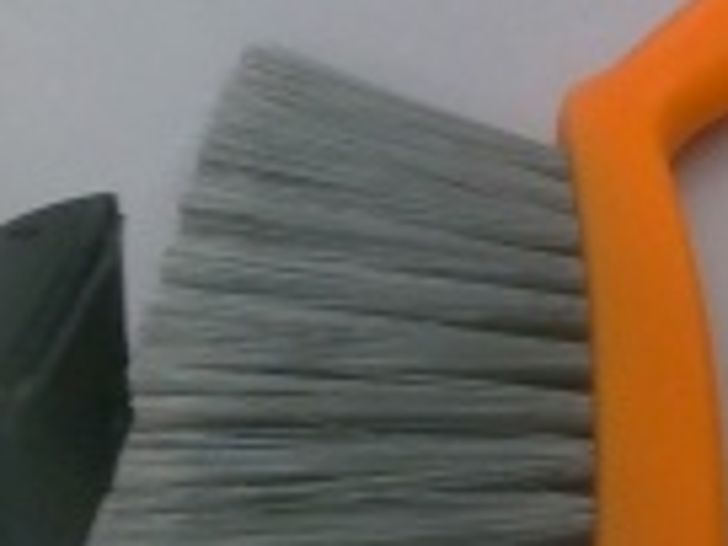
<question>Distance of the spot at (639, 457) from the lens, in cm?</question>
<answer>14.8 centimeters</answer>
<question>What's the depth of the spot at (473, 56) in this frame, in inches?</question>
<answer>8.8 inches</answer>
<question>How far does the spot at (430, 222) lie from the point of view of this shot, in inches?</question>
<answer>7.6 inches</answer>
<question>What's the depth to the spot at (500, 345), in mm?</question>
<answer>176 millimeters</answer>
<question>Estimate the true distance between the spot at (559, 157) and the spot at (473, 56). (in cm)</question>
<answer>3.5 centimeters</answer>
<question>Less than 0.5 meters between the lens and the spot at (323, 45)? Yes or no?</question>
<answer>Yes</answer>
